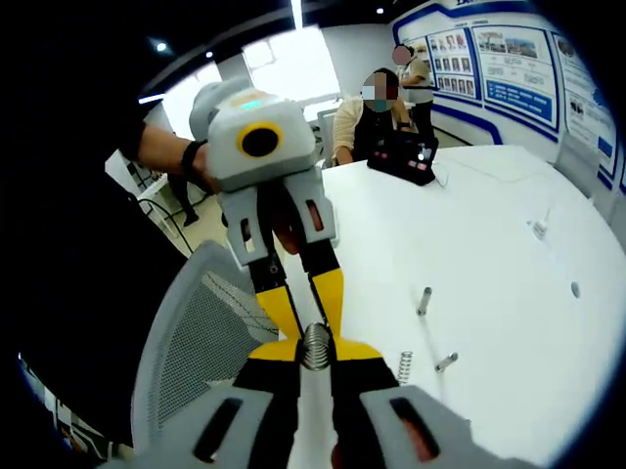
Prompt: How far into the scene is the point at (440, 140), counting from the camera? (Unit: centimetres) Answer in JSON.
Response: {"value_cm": 246.0}

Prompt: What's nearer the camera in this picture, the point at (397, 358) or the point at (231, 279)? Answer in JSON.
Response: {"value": "point at (397, 358)"}

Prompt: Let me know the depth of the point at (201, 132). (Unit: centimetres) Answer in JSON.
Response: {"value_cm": 11.3}

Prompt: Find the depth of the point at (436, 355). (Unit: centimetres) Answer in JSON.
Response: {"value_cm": 21.2}

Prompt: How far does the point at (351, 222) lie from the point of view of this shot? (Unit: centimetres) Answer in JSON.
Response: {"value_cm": 45.8}

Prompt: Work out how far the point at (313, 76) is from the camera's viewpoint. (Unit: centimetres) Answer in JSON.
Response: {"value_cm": 306.9}

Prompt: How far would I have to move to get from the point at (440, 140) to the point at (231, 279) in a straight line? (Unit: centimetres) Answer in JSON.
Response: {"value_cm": 338.3}

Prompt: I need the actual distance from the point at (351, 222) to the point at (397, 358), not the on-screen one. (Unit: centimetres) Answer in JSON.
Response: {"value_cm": 30.6}

